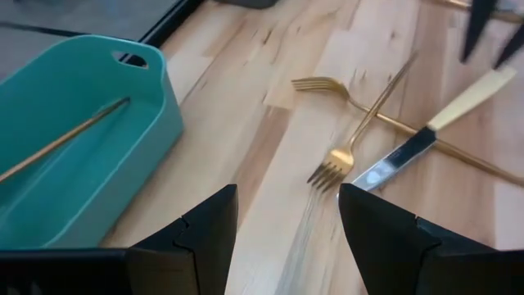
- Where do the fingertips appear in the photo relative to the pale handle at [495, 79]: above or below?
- Below.
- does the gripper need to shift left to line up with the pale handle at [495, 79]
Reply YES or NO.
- NO.
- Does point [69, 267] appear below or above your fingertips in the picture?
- Below.
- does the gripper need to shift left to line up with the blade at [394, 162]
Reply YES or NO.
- NO.
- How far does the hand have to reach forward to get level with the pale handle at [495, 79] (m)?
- 0.169 m.
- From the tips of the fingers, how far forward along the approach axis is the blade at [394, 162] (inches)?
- 4.0 in.
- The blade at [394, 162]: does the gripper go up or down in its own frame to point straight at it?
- Down.
